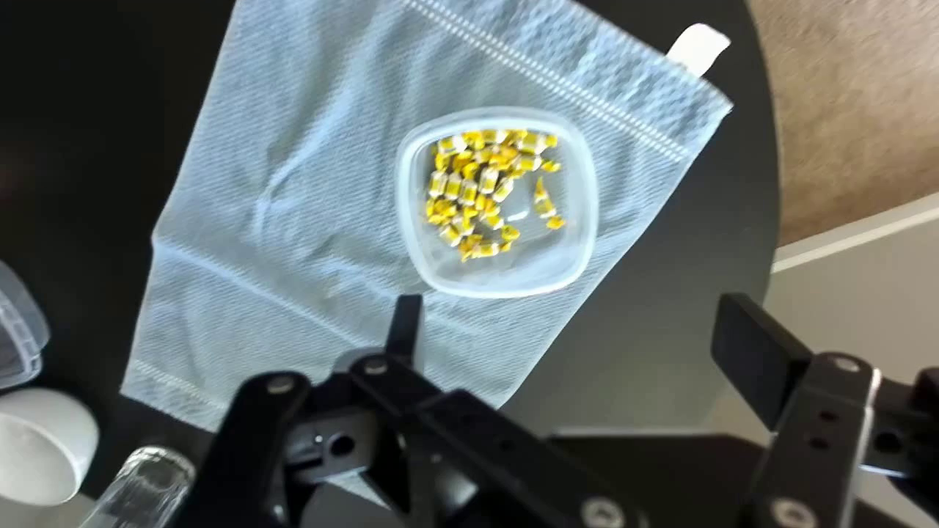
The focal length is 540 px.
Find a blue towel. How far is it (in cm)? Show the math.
Pixel: (330, 191)
Edge pixels: (160, 215), (655, 215)
Span in the image = 655 - 160 = 495 px
Physical span ~ 50.1 cm
Distance = focal length * physical span / span in the image = 540 * 50.1 / 495 = 54.7 cm
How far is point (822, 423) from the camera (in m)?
0.09
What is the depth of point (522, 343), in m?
0.60
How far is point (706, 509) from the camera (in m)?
0.08
